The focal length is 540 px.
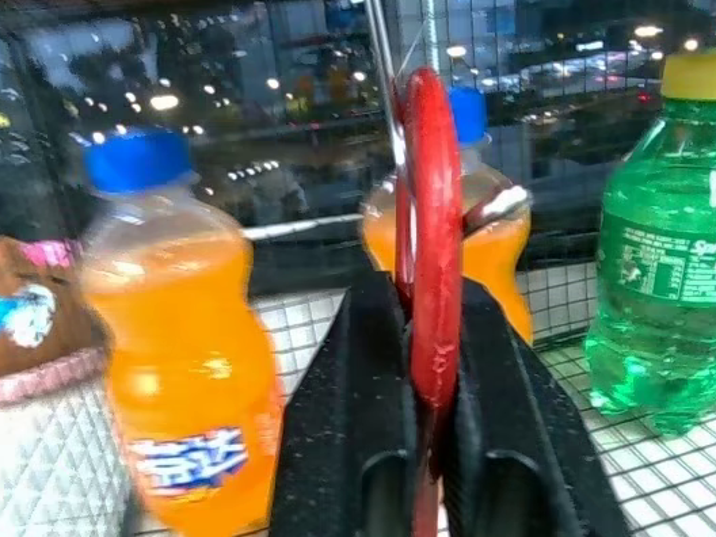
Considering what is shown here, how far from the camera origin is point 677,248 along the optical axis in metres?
0.217

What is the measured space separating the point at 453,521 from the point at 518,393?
0.018 m

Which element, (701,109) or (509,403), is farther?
(701,109)

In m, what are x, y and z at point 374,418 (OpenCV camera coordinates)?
(0.002, 0.017, 0.062)

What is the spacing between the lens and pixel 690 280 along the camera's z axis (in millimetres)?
219

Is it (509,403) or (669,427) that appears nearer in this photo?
(509,403)

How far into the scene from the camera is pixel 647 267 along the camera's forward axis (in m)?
0.229

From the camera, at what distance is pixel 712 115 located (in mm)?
209

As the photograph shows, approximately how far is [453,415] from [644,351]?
225 millimetres

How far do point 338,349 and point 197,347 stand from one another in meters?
0.134

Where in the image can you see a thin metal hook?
(374, 19)

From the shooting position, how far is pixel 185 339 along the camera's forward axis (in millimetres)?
191

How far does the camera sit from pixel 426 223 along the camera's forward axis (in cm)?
6.2

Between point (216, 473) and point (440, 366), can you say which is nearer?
point (440, 366)

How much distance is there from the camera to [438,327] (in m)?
0.063

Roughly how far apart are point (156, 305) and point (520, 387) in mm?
146

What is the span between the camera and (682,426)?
0.853ft

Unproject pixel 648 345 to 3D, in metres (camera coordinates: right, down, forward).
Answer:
(0.136, 0.036, 0.249)
